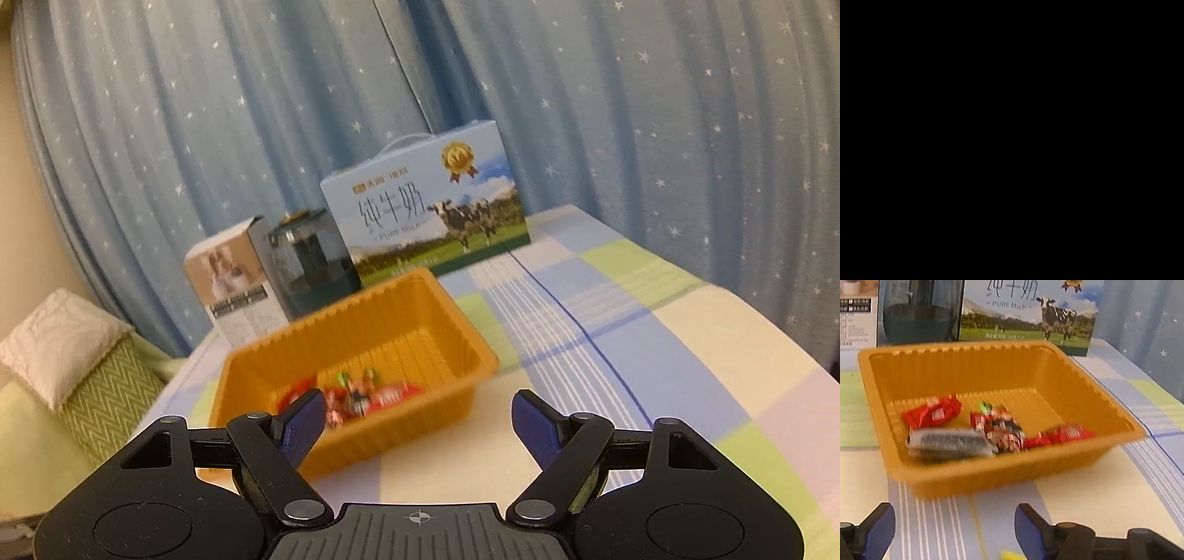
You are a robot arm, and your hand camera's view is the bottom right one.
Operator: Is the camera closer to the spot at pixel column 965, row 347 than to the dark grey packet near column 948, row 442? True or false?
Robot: false
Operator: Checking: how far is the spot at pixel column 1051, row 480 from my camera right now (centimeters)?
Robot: 35.1 cm
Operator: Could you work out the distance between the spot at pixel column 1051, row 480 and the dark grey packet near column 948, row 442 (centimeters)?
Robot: 11.5 cm
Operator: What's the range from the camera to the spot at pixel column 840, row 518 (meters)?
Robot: 0.249 m
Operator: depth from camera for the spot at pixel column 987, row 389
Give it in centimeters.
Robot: 45.6 cm
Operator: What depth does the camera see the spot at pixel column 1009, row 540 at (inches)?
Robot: 10.9 in
